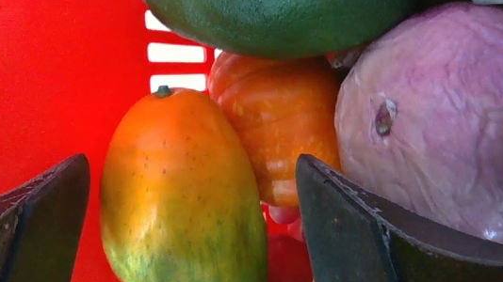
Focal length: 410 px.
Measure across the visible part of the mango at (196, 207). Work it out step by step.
Real span ≈ 5.8 cm
Opposite edges: (101, 207), (260, 207)
Apparent span = 260 - 101 = 159 px
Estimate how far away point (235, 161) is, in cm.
14.8
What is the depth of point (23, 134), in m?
0.136
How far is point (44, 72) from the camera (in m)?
0.142
